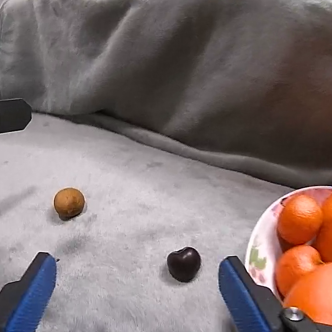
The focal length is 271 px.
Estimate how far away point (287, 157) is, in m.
0.240
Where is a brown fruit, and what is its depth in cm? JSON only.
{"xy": [68, 202], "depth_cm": 23.6}
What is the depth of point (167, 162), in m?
0.290
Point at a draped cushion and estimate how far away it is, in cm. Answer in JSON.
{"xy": [221, 56], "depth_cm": 21.6}
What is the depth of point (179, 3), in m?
0.199
